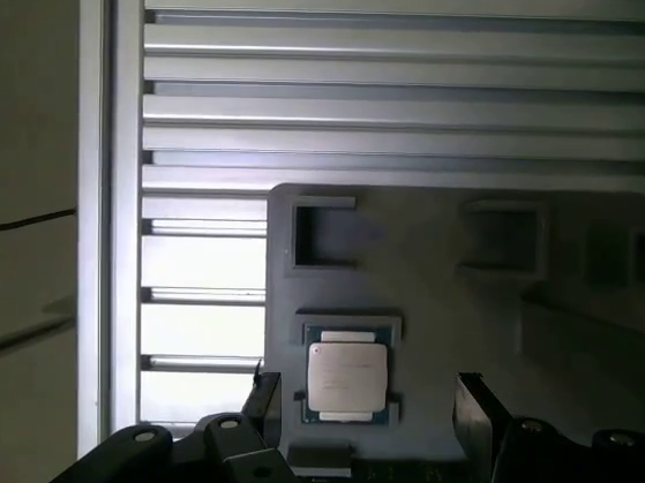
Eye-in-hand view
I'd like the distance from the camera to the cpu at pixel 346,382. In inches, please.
approx. 9 inches
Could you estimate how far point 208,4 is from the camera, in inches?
approx. 10 inches
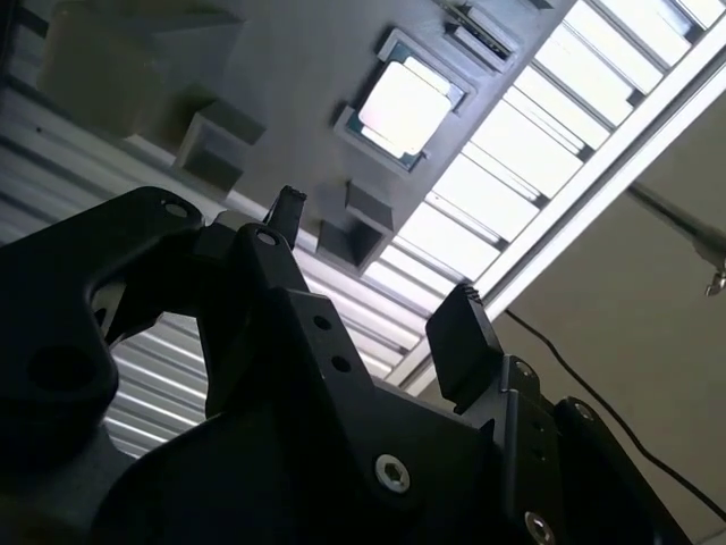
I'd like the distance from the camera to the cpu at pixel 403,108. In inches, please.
approx. 10 inches
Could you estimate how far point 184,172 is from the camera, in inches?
approx. 10 inches
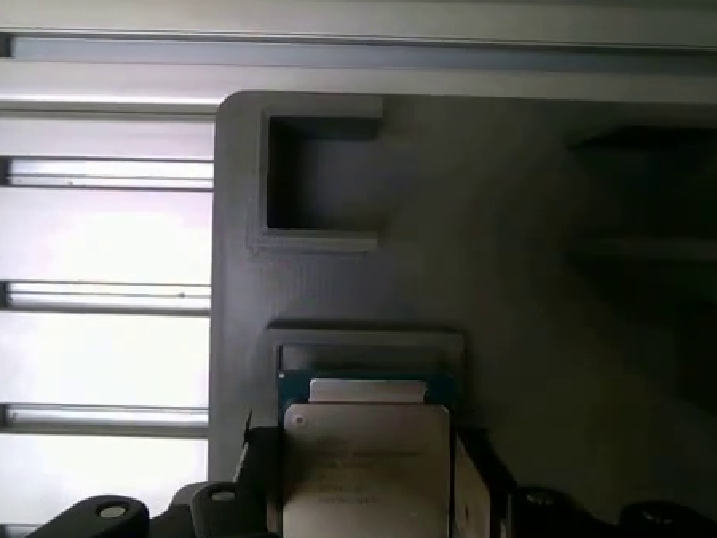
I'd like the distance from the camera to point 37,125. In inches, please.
approx. 8 inches
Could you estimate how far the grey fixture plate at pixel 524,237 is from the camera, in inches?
approx. 8 inches
